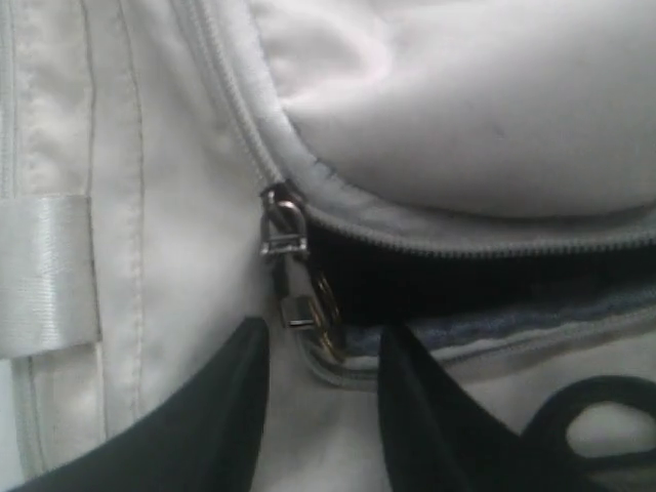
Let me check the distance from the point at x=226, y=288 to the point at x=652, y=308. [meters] 0.10 meters
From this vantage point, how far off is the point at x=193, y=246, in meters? 0.13 meters
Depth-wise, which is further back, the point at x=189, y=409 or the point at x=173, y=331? The point at x=173, y=331
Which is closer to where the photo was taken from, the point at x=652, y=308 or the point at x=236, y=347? The point at x=236, y=347
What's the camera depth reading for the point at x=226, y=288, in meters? 0.13 meters
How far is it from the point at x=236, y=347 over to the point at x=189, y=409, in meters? 0.02 meters
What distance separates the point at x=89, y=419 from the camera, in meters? 0.14 meters
